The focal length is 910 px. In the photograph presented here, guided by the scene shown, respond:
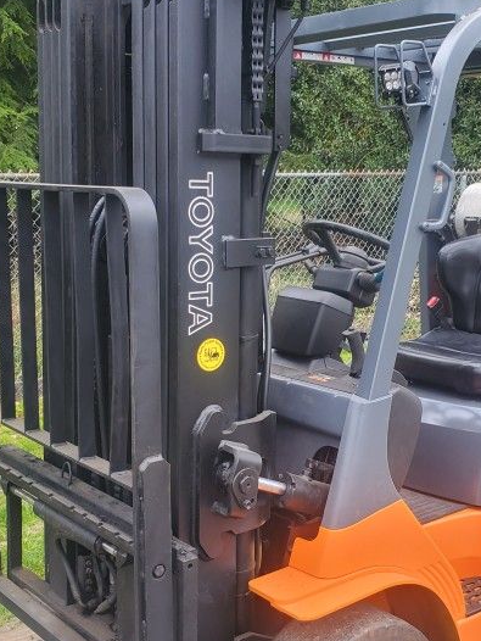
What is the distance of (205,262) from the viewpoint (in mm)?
2508

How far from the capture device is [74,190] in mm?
2513

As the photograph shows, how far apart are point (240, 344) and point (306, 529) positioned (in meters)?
0.60

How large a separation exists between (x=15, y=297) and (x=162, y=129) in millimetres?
3826

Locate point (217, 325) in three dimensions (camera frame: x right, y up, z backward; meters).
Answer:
(-0.06, -0.01, -2.56)

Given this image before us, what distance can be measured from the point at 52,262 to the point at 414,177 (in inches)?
43.2

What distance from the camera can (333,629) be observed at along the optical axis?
2.61m

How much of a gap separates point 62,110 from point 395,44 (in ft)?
4.68

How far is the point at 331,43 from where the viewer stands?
11.2 feet

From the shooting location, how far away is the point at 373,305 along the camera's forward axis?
347 centimetres

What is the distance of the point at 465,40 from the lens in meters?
2.71

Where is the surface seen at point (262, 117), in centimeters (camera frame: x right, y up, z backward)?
(6, 57, -258)

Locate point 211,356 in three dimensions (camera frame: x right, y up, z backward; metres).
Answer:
(-0.08, -0.10, -2.55)

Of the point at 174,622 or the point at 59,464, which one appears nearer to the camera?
the point at 174,622

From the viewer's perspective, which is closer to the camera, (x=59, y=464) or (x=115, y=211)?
(x=115, y=211)

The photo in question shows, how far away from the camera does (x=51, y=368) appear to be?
2.78 metres

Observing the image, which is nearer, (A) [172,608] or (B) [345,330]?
(A) [172,608]

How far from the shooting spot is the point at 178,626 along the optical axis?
2.43m

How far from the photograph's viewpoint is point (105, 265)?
8.98 ft

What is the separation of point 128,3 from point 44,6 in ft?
1.05

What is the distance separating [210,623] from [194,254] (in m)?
1.05
